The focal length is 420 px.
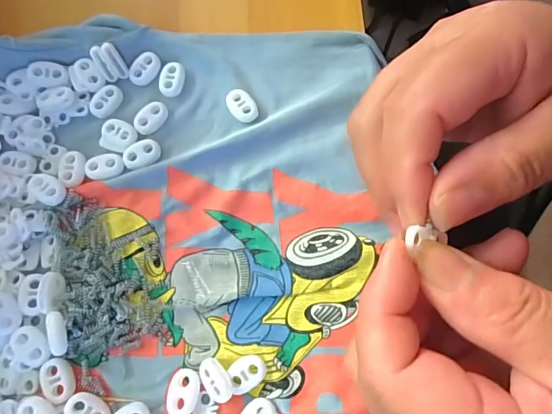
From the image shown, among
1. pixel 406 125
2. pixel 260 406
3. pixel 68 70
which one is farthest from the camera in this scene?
pixel 68 70

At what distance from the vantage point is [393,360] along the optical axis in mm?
109

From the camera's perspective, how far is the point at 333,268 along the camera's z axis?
0.224 meters

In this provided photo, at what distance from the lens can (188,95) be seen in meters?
0.262

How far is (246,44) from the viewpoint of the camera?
0.267 m

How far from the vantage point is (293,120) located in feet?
0.819

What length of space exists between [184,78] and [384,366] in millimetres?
214

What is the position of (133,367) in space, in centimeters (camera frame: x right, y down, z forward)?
(-7.4, 8.4, 22.1)

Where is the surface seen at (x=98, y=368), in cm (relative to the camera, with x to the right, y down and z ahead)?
(-9.3, 8.5, 22.2)

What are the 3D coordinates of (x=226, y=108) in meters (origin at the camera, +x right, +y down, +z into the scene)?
(-0.030, -0.060, 0.258)

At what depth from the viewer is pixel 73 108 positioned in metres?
0.261

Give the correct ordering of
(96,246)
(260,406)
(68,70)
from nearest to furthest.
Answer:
(260,406)
(96,246)
(68,70)

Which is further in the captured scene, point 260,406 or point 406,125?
point 260,406

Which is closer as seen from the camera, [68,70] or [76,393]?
[76,393]

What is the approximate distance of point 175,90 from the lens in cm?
26.1

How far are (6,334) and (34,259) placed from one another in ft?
0.135

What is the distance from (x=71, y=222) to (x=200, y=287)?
8.3cm

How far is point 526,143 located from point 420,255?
0.152ft

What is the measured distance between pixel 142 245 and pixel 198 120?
0.081 metres

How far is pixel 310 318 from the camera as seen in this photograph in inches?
8.74

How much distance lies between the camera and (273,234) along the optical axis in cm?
23.5

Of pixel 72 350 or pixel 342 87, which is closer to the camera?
pixel 72 350

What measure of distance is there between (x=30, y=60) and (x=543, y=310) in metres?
0.290
